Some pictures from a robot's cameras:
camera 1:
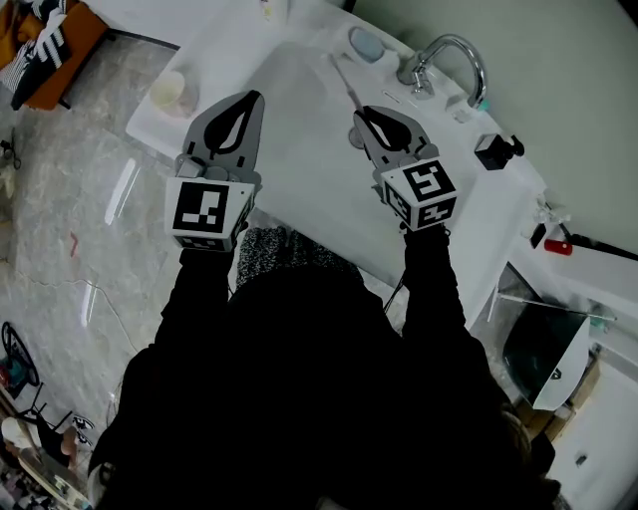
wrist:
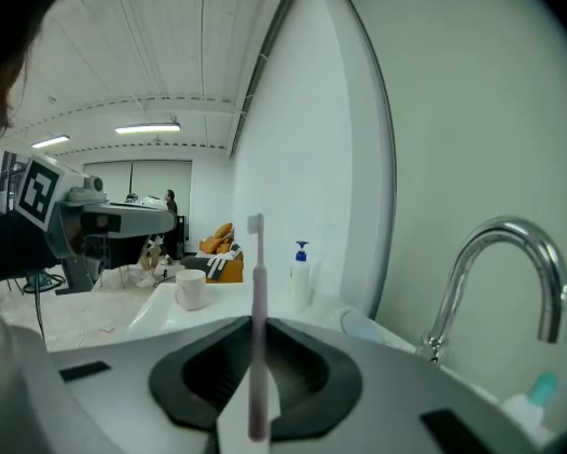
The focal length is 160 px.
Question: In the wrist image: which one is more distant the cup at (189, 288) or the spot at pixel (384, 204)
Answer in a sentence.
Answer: The spot at pixel (384, 204) is the more distant one.

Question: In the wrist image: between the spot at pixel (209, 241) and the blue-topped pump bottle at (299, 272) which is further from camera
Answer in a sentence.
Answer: The spot at pixel (209, 241) is the farther one.

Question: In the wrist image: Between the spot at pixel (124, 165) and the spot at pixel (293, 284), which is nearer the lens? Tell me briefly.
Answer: Looks like the spot at pixel (293, 284).

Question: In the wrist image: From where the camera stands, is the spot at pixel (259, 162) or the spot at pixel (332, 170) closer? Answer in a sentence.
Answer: The spot at pixel (332, 170) is nearer the lens.

